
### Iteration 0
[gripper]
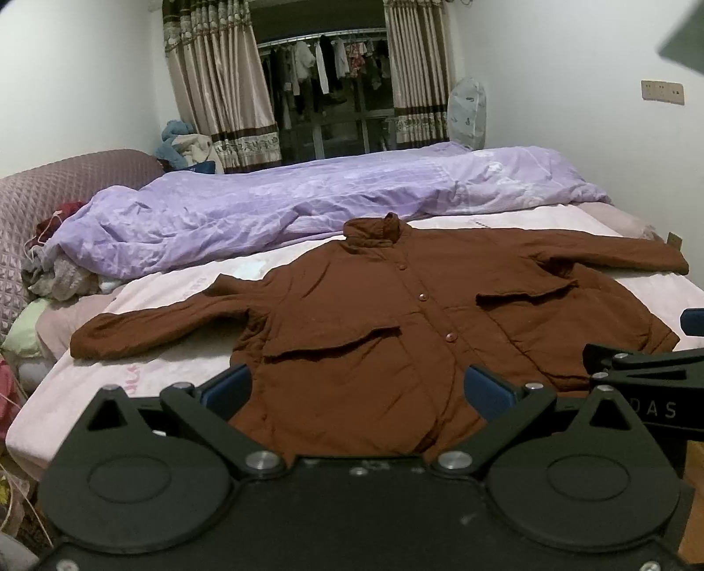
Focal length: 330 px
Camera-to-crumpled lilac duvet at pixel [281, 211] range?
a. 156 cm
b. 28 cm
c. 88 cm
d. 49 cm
c


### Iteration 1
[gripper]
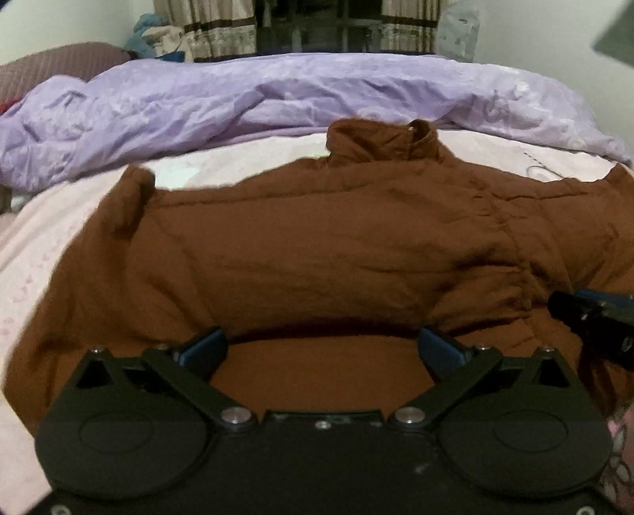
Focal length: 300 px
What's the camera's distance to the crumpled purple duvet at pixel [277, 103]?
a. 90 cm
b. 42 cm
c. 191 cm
b

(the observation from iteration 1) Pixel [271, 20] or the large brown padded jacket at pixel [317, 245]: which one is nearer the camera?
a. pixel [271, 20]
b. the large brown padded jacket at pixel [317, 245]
b

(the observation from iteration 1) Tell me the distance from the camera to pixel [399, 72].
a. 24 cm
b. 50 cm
b

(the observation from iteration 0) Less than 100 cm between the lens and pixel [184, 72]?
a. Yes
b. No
b

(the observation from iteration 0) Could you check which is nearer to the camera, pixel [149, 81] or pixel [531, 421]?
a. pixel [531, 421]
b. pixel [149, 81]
a

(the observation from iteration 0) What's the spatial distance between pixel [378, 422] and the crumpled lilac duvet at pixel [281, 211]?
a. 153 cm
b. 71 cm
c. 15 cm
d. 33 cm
b

